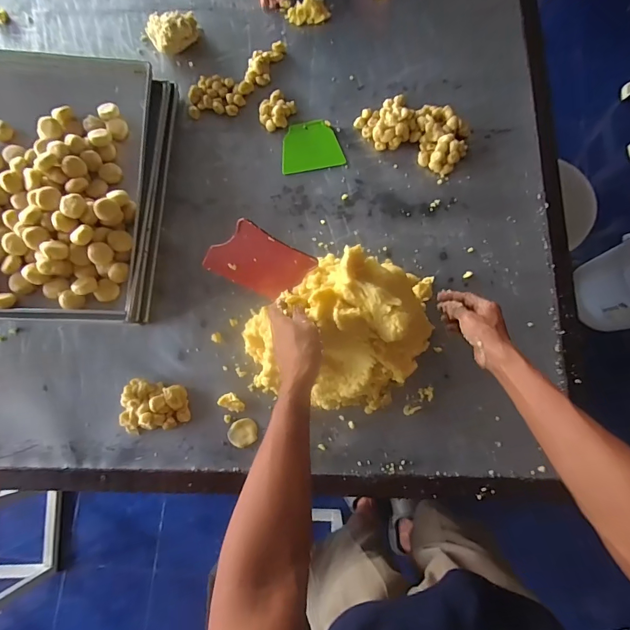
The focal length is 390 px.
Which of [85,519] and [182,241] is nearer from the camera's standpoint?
[182,241]

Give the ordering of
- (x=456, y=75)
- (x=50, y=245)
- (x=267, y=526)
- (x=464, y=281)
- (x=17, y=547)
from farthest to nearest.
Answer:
(x=17, y=547)
(x=456, y=75)
(x=464, y=281)
(x=50, y=245)
(x=267, y=526)

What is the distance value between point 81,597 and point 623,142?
2689mm

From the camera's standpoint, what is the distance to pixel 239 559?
32.0 cm

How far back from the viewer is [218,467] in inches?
26.53

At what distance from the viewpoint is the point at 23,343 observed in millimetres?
729

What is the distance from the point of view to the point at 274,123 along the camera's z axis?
0.791 meters

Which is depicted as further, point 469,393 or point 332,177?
point 332,177

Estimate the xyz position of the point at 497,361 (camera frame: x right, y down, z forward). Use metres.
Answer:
(0.235, 0.060, 0.499)

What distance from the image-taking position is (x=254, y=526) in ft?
1.118

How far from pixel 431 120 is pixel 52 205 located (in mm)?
722

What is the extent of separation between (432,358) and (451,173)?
373mm

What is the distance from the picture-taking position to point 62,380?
0.717 meters

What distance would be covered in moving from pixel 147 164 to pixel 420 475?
75.5 centimetres

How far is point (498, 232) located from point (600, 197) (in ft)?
4.737

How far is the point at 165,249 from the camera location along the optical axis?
29.23 inches

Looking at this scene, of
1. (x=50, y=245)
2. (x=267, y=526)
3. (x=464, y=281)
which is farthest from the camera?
(x=464, y=281)

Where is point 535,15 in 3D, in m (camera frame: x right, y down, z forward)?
(0.481, -0.652, 0.846)

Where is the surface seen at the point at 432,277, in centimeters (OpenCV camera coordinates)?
(21.8, -6.9, 72.0)

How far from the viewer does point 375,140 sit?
78.0 cm

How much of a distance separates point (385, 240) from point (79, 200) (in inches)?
21.64

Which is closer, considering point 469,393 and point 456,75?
point 469,393

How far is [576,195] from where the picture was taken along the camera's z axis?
3.659ft
